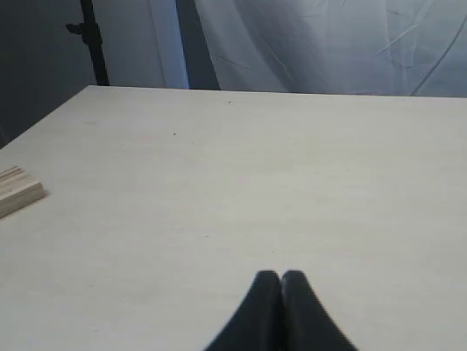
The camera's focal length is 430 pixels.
fingertip distance (the wooden block at 17,191): 40.0 cm
